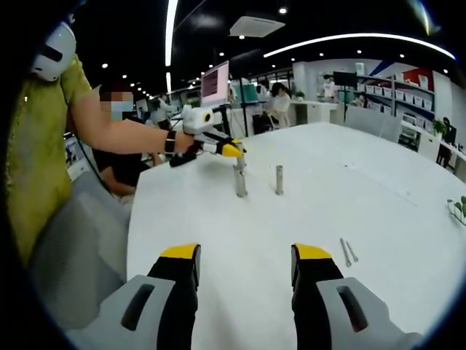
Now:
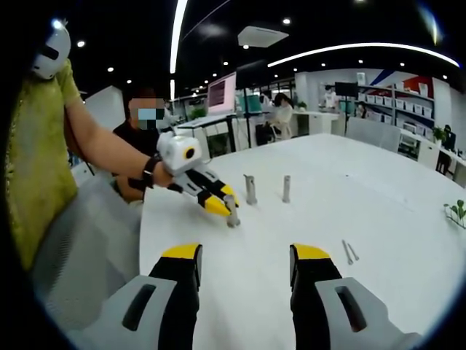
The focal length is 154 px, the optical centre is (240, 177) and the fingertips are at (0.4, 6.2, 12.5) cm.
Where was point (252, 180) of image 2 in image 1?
[241, 171]
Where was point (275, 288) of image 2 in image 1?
[275, 282]
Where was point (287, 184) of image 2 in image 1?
[279, 175]
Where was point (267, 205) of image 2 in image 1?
[260, 198]
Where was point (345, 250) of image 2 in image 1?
[343, 249]
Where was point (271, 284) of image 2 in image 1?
[270, 278]
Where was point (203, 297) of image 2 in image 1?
[201, 295]
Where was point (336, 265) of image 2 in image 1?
[338, 265]
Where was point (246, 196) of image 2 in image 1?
[236, 188]
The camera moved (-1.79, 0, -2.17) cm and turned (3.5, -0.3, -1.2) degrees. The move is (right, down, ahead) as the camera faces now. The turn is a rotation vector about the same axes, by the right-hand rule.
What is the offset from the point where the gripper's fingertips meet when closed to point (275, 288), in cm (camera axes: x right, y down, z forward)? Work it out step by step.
Match in image 1: (275, 282)
Lens distortion: too large to triangulate
Depth ~ 16.5 cm
Right of the camera ~ 4.7 cm
Down from the camera ~ 14.9 cm
From the fingertips = (right, down, depth) - fingertips = (4.7, 14.9, 16.5) - (0.4, 6.2, 12.5) = (4.3, 8.7, 4.0) cm
Is that point where the fingertips would close? no
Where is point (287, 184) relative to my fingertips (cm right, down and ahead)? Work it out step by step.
Match in image 1: (279, 175)
Lens distortion: small
Corrected for the turn = (279, 175) rotated by (-3.5, 0.3, 1.2) degrees = (280, 185)
Parallax in x = 280 - 287 = -7 px, too small to triangulate
Depth ~ 32.2 cm
Right of the camera ~ 10.0 cm
Down from the camera ~ 1.5 cm
From the fingertips = (right, down, depth) - fingertips = (10.0, 1.5, 32.2) - (0.4, 6.2, 12.5) = (9.6, -4.7, 19.7) cm
Is that point where the fingertips would close? no
